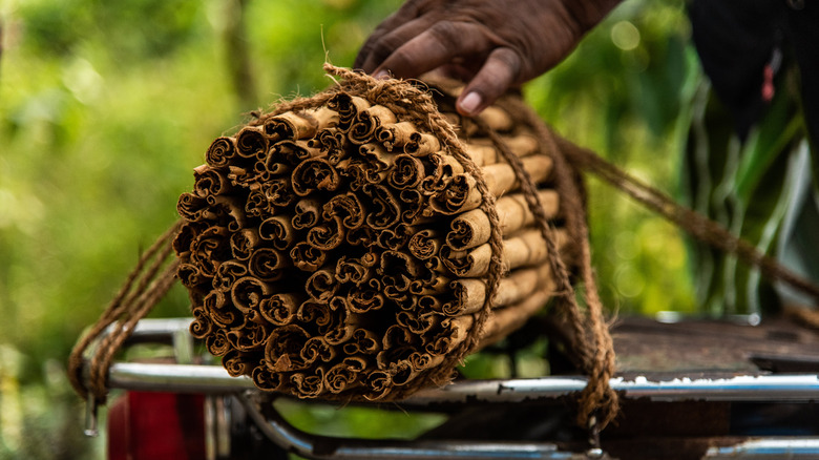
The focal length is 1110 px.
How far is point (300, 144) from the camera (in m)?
0.830
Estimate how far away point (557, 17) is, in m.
1.067
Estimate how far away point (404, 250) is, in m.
0.835
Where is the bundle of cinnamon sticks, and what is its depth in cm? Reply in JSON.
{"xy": [359, 247], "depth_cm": 85.1}
